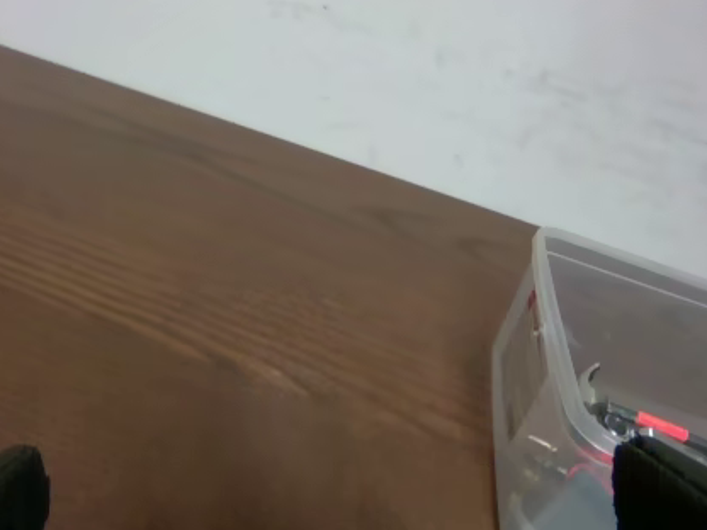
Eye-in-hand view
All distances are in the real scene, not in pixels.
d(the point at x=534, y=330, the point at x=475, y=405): 4 in
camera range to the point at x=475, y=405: 14 in
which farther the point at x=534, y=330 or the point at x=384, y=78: the point at x=384, y=78
